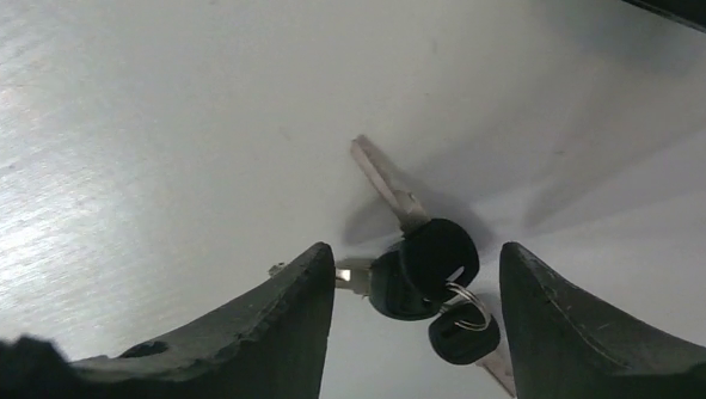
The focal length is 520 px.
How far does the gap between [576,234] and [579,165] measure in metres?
0.024

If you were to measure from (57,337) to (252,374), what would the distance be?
14.1 cm

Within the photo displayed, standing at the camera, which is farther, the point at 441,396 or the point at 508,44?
the point at 441,396

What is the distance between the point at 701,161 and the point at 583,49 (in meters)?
0.051

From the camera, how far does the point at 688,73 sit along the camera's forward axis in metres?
0.121

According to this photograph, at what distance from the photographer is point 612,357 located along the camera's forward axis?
64mm

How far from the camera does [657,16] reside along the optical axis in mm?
115

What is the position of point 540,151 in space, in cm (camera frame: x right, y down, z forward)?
(5.2, -1.3, 13.7)

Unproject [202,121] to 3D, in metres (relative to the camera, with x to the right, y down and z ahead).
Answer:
(-0.039, -0.021, 0.141)

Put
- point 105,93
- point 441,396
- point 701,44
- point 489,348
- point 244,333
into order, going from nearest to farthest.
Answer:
1. point 244,333
2. point 701,44
3. point 105,93
4. point 489,348
5. point 441,396

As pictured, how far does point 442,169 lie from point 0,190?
0.413 feet

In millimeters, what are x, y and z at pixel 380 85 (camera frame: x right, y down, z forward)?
(7, -29, 131)

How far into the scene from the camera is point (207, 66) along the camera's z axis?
133mm

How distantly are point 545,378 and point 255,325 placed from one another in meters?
0.051

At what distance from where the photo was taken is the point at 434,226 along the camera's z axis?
0.481ft

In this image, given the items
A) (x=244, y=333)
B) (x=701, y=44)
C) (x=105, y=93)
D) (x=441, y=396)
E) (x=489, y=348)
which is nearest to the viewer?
(x=244, y=333)

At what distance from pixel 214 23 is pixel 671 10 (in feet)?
0.334

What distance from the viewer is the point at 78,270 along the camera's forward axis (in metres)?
0.172

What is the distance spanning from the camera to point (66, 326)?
0.186 meters

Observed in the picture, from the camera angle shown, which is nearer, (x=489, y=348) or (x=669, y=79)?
(x=669, y=79)

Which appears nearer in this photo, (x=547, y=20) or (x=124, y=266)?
(x=547, y=20)

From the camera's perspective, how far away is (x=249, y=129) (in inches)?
5.56

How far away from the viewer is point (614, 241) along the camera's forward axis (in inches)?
5.91
